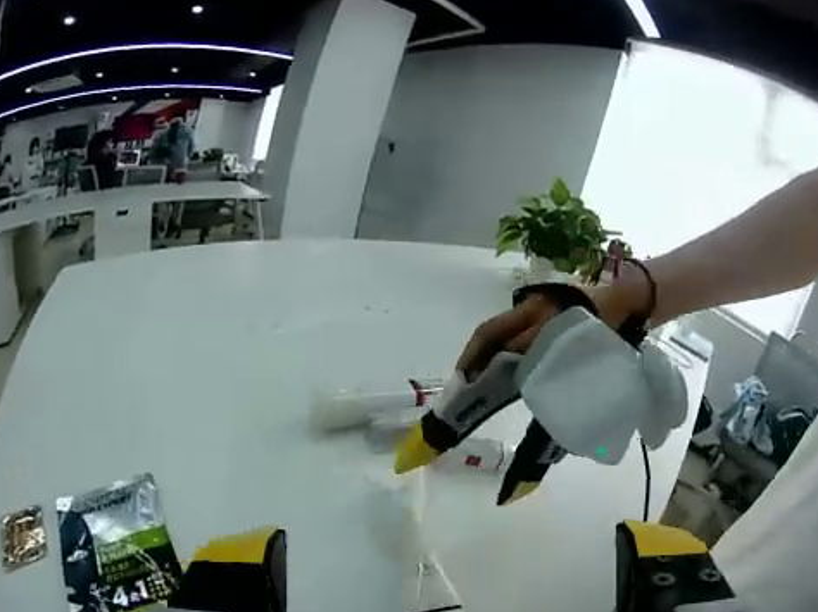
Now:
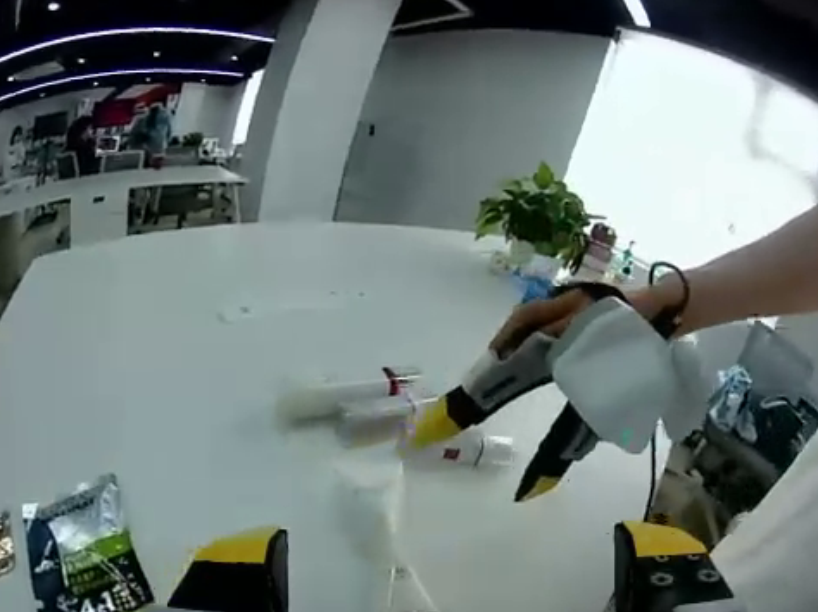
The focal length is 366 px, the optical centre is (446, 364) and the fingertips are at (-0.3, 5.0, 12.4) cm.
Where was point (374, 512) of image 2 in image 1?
[402, 514]
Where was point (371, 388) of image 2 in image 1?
[398, 399]
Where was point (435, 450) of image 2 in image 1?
[455, 458]
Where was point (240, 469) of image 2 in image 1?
[273, 473]
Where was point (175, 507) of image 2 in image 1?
[208, 506]
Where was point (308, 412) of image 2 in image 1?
[338, 421]
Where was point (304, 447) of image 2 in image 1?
[335, 453]
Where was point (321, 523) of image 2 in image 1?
[351, 524]
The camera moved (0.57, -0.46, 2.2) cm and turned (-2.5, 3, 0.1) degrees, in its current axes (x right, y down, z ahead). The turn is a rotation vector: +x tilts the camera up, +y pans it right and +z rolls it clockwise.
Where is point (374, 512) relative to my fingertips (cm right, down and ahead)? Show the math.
In image 1: (402, 514)
Lens distortion: too large to triangulate
Estimated depth ≈ 28.3 cm
Right of the camera ≈ -6.0 cm
Down from the camera ≈ 12.3 cm
Offset = (right, down, depth) − fingertips = (-6.0, 12.3, 28.3) − (-0.3, 5.0, 12.4) = (-5.7, 7.3, 15.9) cm
Between the fingers? no
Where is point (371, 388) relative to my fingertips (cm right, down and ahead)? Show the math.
In image 1: (398, 399)
Lens distortion: small
Without the rotation = (398, 399) rotated by (2.5, -3, -0.1) degrees = (379, 383)
Parallax in x = 379 − 371 = 8 px, too small to triangulate
Estimated depth ≈ 37.9 cm
Right of the camera = (x − centre x) × depth ÷ focal length = (371 − 446) × 37.9 ÷ 366 = -7.8 cm
Down from the camera = (y − centre y) × depth ÷ focal length = (388 − 364) × 37.9 ÷ 366 = 2.5 cm
Offset = (right, down, depth) − fingertips = (-7.8, 2.5, 37.9) − (-0.3, 5.0, 12.4) = (-7.5, -2.5, 25.5) cm
Between the fingers? no
